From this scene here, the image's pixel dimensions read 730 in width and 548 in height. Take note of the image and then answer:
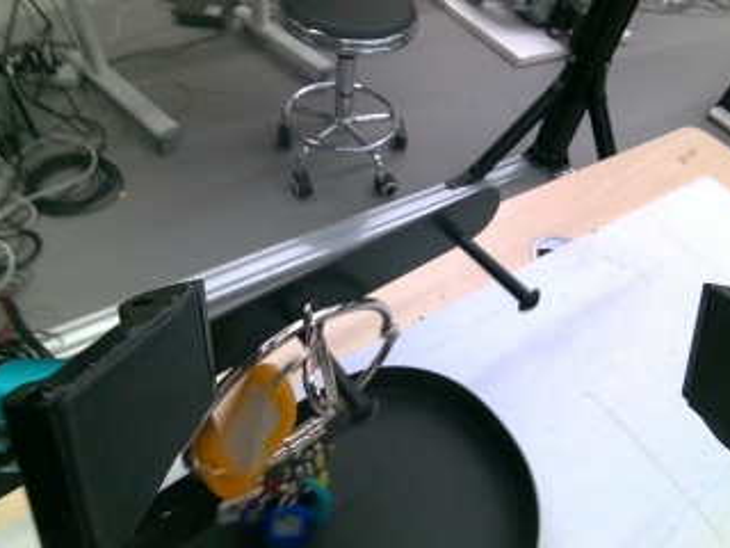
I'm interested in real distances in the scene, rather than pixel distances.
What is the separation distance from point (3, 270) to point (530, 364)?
1.211m

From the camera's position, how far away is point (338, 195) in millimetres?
1402

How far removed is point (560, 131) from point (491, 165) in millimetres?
232

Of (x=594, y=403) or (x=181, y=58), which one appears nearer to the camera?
(x=594, y=403)

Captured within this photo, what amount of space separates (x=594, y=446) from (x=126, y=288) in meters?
1.088

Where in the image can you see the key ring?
(258,421)

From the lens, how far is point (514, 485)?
296 mm

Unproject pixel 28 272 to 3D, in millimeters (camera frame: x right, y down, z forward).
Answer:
(-751, -2, 1158)

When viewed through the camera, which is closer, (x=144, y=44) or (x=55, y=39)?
(x=55, y=39)

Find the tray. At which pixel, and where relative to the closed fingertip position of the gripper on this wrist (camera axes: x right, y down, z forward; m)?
(464,480), offset (0.044, 0.120, 0.189)

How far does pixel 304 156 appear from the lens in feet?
4.594

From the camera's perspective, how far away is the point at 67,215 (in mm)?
1270

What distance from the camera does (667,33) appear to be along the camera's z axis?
2.353 m

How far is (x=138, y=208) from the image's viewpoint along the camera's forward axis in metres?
1.305

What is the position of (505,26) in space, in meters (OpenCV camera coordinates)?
(0.611, -1.073, 2.101)

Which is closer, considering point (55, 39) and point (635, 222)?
point (635, 222)

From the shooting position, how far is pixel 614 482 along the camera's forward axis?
1.011ft

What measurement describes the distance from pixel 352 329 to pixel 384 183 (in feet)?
3.509

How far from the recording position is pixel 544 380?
35.0 cm
